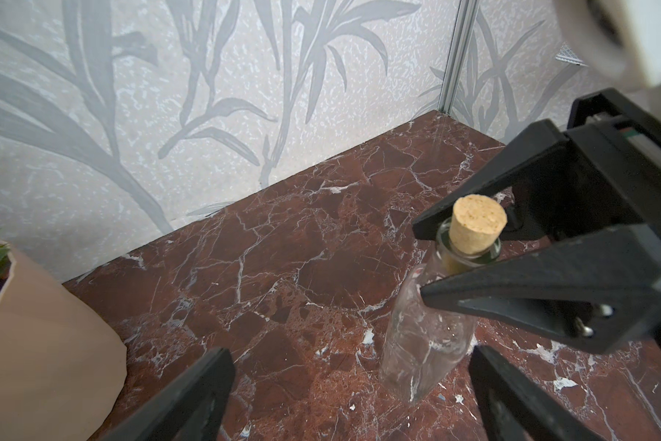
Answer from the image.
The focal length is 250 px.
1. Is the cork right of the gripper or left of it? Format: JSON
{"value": "right"}
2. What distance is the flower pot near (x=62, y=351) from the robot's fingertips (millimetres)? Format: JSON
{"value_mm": 317}
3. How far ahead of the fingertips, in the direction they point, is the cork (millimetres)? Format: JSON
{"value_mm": 35}
